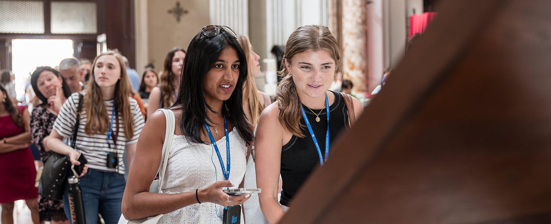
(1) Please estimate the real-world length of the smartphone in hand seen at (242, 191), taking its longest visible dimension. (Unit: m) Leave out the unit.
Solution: 0.13
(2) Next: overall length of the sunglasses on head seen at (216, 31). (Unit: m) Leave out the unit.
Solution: 0.14
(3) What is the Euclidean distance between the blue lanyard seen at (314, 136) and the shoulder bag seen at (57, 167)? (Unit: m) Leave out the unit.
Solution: 1.91
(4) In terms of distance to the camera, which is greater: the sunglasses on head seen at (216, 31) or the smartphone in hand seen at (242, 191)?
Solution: sunglasses on head
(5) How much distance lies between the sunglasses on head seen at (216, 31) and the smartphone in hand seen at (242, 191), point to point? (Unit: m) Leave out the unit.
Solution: 0.75
